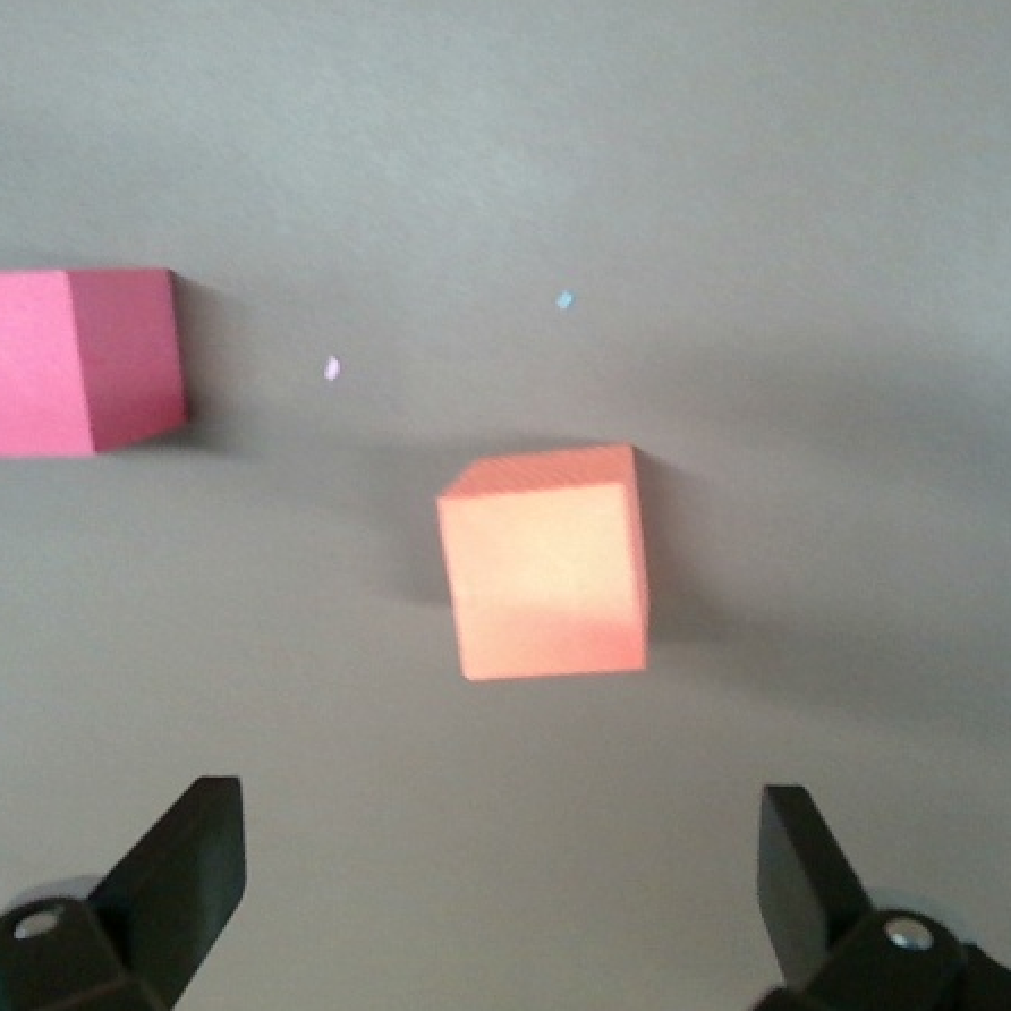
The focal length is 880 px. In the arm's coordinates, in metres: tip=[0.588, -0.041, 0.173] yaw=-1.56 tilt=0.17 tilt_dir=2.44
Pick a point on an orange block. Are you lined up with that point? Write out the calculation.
Orange block: at (538, 527)
Where the gripper would land: (566, 612)
Offset right in the image ≈ -0.009 m
Offset up in the image ≈ 0.028 m
Image right, in the arm's axes = (cos(yaw), sin(yaw)) = (cos(-1.56), sin(-1.56)) = (0.011, -1.000)
Image up, in the arm's axes = (-sin(yaw), cos(yaw)) = (1.000, 0.011)
Move = offset right * image right + offset up * image up = -0.009 * (0.011, -1.000) + 0.028 * (1.000, 0.011) = (0.028, 0.009) m
New position = tip + move = (0.588, -0.041) + (0.028, 0.009) = (0.616, -0.032) m
Length of the move = sqrt(0.028^2 + 0.009^2) = 0.029 m
Lined up (within 0.02 m)? 0.029 >= 0.02, so no
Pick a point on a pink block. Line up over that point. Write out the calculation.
Pink block: at (39, 363)
Where the gripper would land: (566, 612)
Offset right in the image ≈ -0.169 m
Offset up in the image ≈ 0.081 m
Image right, in the arm's axes = (cos(yaw), sin(yaw)) = (cos(-1.56), sin(-1.56)) = (0.011, -1.000)
Image up, in the arm's axes = (-sin(yaw), cos(yaw)) = (1.000, 0.011)
Move = offset right * image right + offset up * image up = -0.169 * (0.011, -1.000) + 0.081 * (1.000, 0.011) = (0.079, 0.170) m
New position = tip + move = (0.588, -0.041) + (0.079, 0.170) = (0.667, 0.129) m
Length of the move = sqrt(0.079^2 + 0.170^2) = 0.187 m
Lined up before moving (within 0.02 m)? 0.187 >= 0.02, so no
